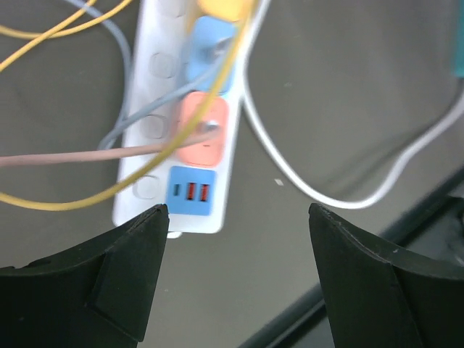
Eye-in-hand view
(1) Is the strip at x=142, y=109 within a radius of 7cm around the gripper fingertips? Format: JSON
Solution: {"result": false}
